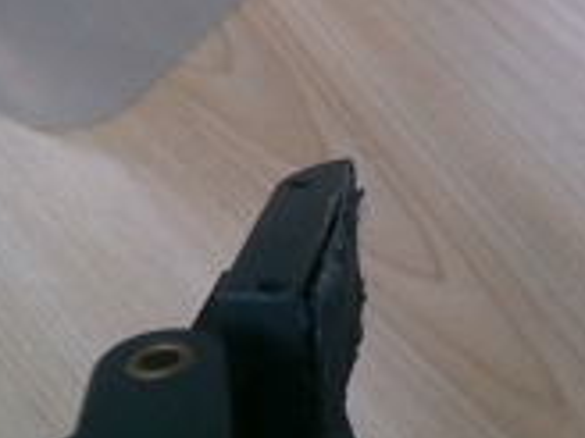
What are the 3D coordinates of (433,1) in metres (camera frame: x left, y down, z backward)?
(-0.037, -0.058, -0.199)

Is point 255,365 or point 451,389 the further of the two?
point 451,389

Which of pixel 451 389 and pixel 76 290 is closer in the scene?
pixel 451 389

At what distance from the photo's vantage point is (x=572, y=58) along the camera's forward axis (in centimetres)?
18.6

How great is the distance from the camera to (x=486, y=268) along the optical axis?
0.597ft

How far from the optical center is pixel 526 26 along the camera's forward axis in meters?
0.191

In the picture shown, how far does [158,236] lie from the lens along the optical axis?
202 mm

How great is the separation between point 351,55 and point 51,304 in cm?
9.6

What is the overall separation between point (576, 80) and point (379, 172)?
5.5 cm

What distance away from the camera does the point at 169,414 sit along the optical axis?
0.216ft

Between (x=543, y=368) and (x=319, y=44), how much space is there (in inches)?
3.94

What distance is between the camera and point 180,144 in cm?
20.6

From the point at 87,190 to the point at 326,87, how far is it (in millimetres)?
65

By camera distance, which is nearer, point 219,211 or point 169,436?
point 169,436

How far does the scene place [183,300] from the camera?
19.6 centimetres

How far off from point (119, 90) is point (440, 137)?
0.268 feet

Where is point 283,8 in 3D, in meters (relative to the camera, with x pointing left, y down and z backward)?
(0.002, -0.056, -0.208)

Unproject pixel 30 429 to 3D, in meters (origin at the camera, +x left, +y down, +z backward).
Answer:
(0.059, 0.049, -0.201)

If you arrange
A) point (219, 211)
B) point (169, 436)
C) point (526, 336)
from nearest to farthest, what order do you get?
1. point (169, 436)
2. point (526, 336)
3. point (219, 211)

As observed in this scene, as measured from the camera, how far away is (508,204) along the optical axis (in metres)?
0.183

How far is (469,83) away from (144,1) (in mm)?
84

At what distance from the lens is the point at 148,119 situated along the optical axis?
0.685 ft

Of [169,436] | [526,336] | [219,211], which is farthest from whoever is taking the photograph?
[219,211]
